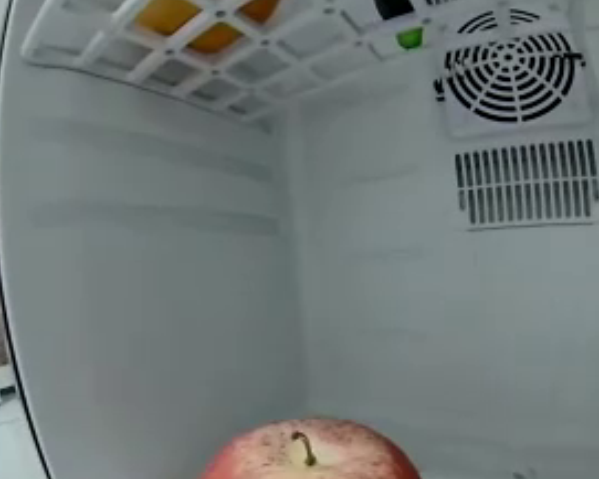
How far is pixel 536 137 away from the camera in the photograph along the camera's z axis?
185mm

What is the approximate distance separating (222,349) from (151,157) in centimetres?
12.1

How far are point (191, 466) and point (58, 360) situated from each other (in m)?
0.10

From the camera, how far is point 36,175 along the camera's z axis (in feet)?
0.43

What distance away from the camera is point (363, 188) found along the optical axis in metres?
0.25

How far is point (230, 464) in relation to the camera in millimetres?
78

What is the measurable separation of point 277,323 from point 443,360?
0.13 meters

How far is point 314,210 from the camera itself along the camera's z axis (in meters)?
0.27

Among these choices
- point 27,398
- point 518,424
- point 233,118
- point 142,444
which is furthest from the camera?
point 233,118

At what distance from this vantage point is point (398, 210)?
0.771 ft

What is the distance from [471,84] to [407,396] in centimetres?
22.2

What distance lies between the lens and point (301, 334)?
271mm

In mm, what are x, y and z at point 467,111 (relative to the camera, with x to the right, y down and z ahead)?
(107, -88, 209)

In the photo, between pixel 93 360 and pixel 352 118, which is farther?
pixel 352 118

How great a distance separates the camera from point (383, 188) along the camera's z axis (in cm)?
24.2

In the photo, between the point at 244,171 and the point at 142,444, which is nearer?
the point at 142,444

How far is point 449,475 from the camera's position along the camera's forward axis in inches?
7.61

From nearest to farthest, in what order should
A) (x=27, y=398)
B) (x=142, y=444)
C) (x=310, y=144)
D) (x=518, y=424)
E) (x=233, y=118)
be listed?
1. (x=27, y=398)
2. (x=142, y=444)
3. (x=518, y=424)
4. (x=233, y=118)
5. (x=310, y=144)

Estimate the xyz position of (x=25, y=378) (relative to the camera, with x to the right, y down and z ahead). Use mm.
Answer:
(-117, 51, 109)

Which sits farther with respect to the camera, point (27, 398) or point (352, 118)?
point (352, 118)

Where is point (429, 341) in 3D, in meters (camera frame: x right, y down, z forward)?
(0.092, 0.068, 0.217)

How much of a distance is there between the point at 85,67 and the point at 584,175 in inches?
10.85

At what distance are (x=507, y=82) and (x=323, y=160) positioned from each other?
14.0cm
